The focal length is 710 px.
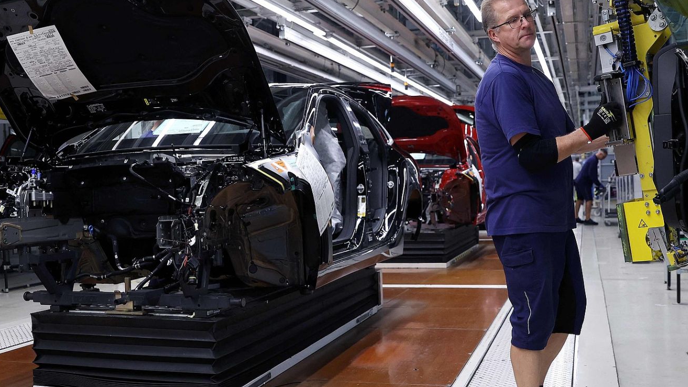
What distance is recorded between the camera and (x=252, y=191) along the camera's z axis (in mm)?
3405

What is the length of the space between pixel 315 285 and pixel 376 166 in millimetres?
1979

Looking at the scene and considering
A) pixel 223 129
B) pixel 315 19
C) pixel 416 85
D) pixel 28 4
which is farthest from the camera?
pixel 416 85

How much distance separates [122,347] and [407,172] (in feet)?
10.2

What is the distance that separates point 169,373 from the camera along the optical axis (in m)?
3.35

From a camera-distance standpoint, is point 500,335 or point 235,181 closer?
point 235,181

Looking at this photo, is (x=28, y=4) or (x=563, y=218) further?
(x=28, y=4)

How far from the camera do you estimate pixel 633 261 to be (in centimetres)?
300

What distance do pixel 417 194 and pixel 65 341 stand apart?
138 inches

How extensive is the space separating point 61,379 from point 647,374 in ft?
9.87

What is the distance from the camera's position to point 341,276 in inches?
171

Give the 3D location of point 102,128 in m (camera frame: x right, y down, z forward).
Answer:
(-1.42, -0.38, 4.14)

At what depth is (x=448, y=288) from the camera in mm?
6692

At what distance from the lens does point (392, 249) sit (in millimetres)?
5389

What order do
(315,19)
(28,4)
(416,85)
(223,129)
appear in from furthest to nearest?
(416,85)
(315,19)
(223,129)
(28,4)

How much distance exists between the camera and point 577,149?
8.43ft

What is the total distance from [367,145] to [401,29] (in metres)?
6.70

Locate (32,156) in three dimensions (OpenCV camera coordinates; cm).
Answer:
(-174, -21, 392)

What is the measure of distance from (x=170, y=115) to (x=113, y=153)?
1.24ft

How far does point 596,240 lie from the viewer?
11.7 metres

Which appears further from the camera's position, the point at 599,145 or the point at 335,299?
the point at 335,299

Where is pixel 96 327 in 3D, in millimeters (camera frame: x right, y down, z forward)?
(-1205, 648, 3425)

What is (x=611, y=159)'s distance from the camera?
22.9 metres
